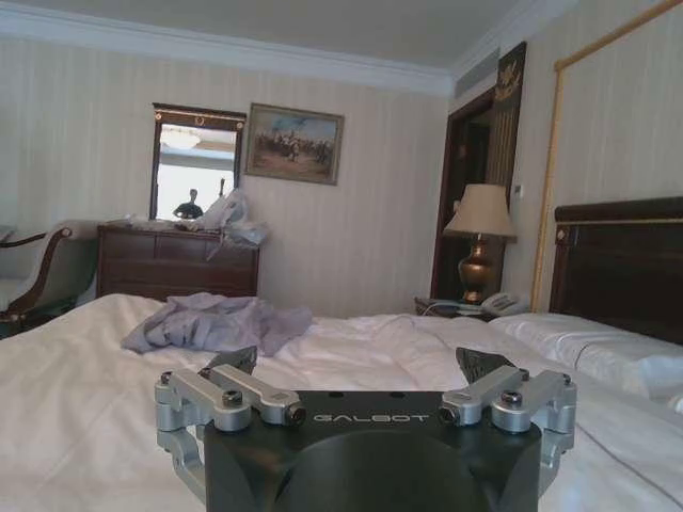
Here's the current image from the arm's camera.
1. How far is point column 244, row 29 from me, looking through this camera, in feet? Roughly is fine.
11
2. How far is point column 22, row 169 from where the picture was taken, in feet? Roughly is fine.
11
3. Does the bed seen at column 64, row 405 fall at a range of less than 5 ft from the camera?
yes
4. If I drew a straight line from point column 655, row 234 to the bed seen at column 64, row 405, how long would it be, in feet? Roughly is fine.
6
5. distance from camera to point column 137, row 193, in feet? Roughly is fine.
11
6. need distance point column 22, row 169 to point column 397, row 159
(in feet) Roughly is fine.
10
7. Camera-to-point column 397, row 159 range, in feet? Roughly is fine.
12
8. How far is point column 244, row 29 from point column 294, row 265, in feet? Roughly is fine.
6
